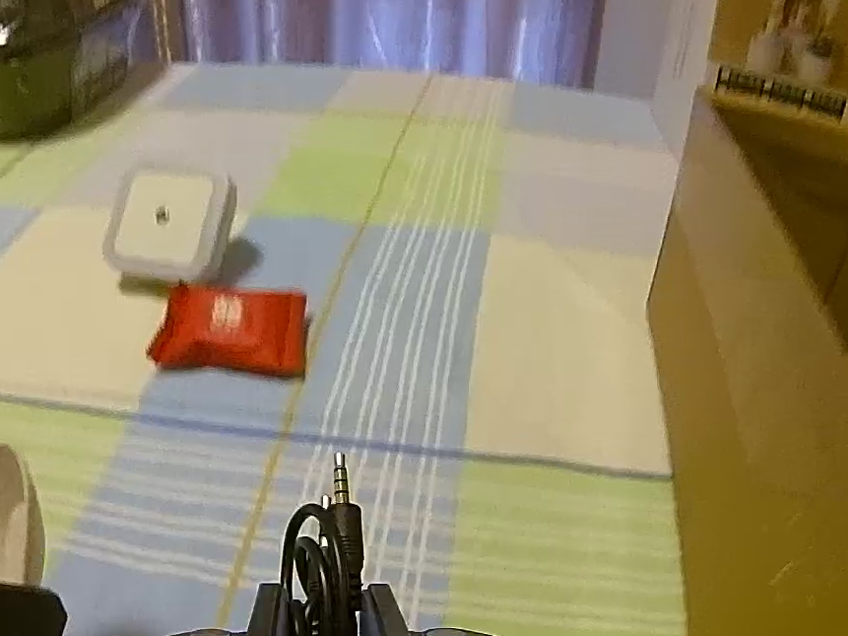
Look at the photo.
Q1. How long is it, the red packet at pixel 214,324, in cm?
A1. About 6.7 cm.

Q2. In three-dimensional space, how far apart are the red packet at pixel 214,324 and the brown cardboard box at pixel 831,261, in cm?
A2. About 31.4 cm.

